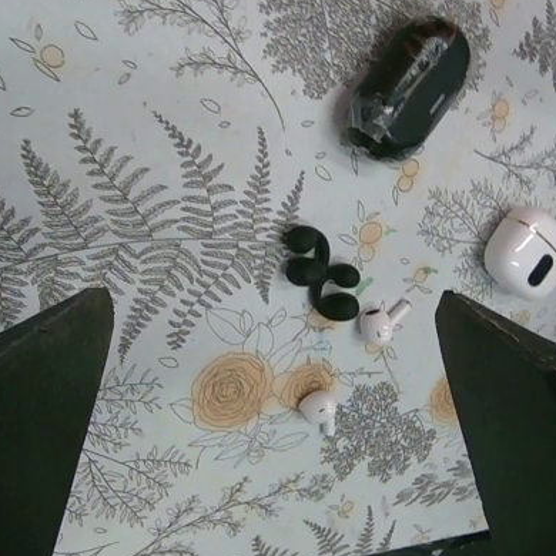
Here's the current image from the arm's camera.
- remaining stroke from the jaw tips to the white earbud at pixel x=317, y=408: 3.1 centimeters
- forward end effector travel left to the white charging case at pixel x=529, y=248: 9.8 centimeters
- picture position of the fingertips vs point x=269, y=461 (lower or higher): higher
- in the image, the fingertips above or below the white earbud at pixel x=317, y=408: above
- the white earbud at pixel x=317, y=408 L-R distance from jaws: 2.0 centimeters to the right
